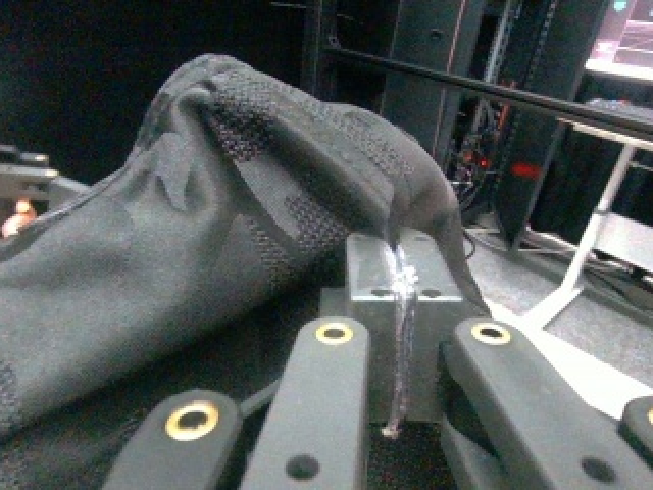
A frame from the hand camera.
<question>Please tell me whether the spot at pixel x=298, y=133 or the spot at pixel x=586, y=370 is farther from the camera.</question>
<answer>the spot at pixel x=586, y=370</answer>
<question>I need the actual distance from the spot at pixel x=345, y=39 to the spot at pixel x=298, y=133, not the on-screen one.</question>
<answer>166.3 centimeters</answer>
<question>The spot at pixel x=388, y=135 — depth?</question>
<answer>13.8 centimeters</answer>
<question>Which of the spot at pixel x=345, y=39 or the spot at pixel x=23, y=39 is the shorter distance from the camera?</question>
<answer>the spot at pixel x=23, y=39</answer>
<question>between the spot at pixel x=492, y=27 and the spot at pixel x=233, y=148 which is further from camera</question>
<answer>the spot at pixel x=492, y=27</answer>
